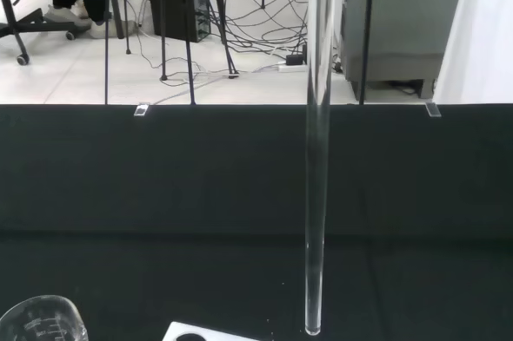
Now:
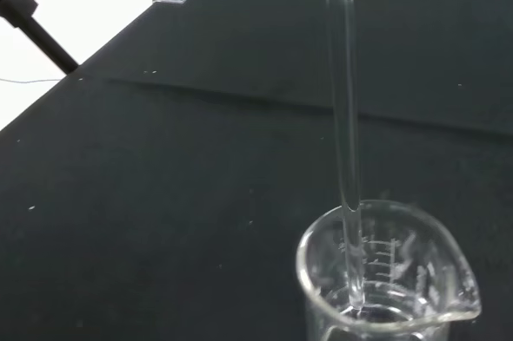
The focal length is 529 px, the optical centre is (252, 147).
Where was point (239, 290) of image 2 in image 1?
out of view
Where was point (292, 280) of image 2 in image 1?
out of view
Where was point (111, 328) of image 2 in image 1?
out of view
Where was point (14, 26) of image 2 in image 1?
out of view
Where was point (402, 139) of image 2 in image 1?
[94, 246]
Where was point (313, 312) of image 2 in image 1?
out of view
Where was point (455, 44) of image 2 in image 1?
[136, 172]
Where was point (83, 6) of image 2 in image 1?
out of view
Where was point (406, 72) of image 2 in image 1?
[102, 197]
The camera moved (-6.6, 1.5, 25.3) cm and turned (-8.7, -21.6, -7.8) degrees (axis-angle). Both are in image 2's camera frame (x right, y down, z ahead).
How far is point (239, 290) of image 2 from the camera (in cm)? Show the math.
Match in image 1: out of view, so can't triangulate
Estimated depth ≈ 33.8 cm
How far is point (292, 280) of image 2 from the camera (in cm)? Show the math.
Match in image 1: out of view, so can't triangulate
Estimated depth ≈ 33.9 cm
